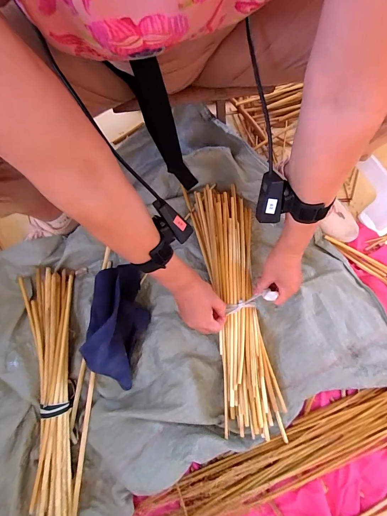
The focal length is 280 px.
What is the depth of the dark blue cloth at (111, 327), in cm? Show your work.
Opposite edges: (129, 264), (105, 376)
True size ≈ 22.2 cm
Size in the image = sqrt((129 - 105)^2 + (376 - 264)^2) = 115 px
Depth = focal length * true size / size in the image = 280 * 22.2 / 115 = 54.1 cm
